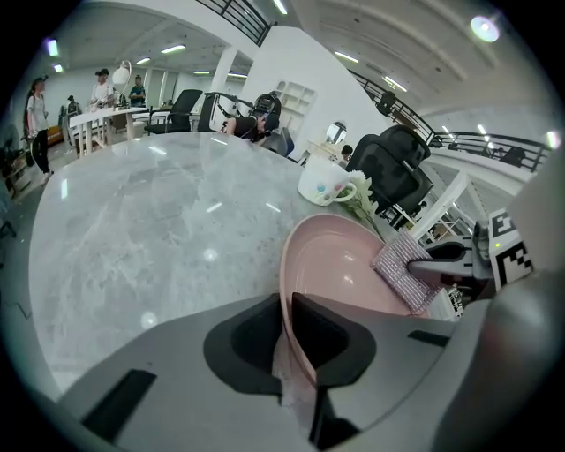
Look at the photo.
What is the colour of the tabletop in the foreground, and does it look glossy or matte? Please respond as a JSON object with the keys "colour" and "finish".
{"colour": "grey", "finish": "glossy"}
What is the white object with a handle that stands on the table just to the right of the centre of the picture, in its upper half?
A white cup
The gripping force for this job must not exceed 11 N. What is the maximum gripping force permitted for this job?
11 N
what depth is the scrubber seen at <402, 269> at
I need it in millimetres.
169 millimetres
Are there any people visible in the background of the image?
Yes, there are.
